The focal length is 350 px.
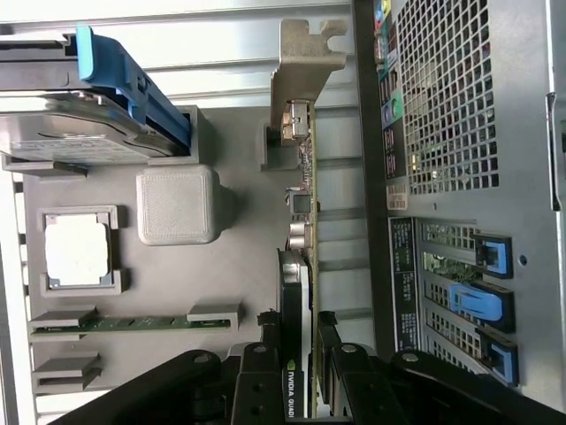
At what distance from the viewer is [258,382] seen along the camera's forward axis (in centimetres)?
8.6

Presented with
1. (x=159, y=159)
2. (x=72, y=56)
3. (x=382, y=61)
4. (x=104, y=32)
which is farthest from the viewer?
(x=104, y=32)

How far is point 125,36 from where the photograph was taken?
0.266 metres

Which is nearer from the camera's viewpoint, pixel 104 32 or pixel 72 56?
pixel 72 56

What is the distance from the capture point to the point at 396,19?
0.215 metres

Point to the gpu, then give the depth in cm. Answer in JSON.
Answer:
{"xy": [294, 282], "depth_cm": 14.5}

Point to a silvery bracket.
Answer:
[305, 61]

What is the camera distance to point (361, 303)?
275 millimetres

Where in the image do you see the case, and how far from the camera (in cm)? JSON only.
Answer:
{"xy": [442, 97], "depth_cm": 16.8}

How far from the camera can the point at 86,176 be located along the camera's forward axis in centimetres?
26.1

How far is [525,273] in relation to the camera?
0.120 m

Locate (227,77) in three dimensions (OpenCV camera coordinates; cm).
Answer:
(-4.2, -10.8, 26.9)

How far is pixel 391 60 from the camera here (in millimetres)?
228

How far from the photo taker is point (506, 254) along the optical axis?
127 millimetres

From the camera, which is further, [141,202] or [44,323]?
[44,323]

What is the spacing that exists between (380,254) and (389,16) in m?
0.162

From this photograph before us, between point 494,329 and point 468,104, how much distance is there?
9.5 centimetres

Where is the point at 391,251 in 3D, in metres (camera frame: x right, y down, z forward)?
(0.081, 0.025, 0.259)

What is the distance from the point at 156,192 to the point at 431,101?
0.144 meters

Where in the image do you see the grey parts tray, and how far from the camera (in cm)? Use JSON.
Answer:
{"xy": [239, 266], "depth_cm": 26.8}

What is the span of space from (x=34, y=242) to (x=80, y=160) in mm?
84
